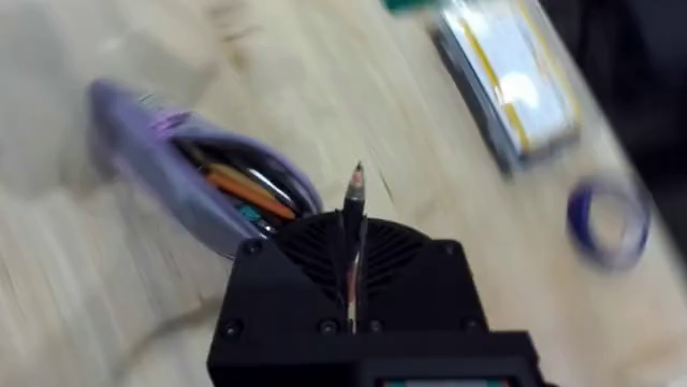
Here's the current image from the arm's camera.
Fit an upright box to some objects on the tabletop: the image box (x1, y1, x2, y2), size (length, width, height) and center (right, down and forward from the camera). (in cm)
- purple pencil case: [90, 80, 322, 258]; [20.4, 9.2, 9.4]; [-12.3, -0.9, 33.4] cm
- blue tape roll: [568, 178, 651, 270]; [10.8, 10.4, 1.8]; [32.0, 3.5, 47.3] cm

